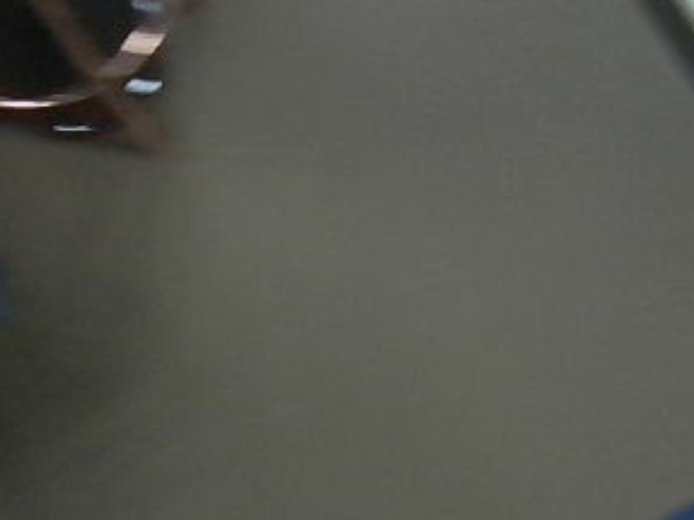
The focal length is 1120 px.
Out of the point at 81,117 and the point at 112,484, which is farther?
the point at 81,117

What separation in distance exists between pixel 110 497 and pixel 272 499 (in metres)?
0.05

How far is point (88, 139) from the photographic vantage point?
1.148ft

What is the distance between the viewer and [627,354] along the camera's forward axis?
1.064 ft

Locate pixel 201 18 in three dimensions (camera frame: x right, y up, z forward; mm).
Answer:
(-46, 76, 359)

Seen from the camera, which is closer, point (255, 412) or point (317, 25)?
point (255, 412)

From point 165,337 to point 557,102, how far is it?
0.453ft

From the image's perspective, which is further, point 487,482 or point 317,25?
point 317,25

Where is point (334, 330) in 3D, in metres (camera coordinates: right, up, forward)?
(-0.003, -0.021, 0.330)

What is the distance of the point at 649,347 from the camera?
0.32m

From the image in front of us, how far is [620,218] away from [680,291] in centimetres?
2.8

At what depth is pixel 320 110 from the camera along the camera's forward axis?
1.142 ft

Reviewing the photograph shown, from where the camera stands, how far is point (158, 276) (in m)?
0.34

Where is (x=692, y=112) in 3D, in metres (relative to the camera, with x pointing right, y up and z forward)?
(0.105, 0.045, 0.341)

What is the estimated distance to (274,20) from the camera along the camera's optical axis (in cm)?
35.7

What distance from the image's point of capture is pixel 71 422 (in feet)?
1.07

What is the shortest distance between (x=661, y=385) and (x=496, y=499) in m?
0.06

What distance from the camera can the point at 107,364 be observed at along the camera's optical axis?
330 mm

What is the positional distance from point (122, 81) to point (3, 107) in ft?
0.12

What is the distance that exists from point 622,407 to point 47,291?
0.17 metres

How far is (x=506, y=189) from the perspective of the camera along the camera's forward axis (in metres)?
0.34
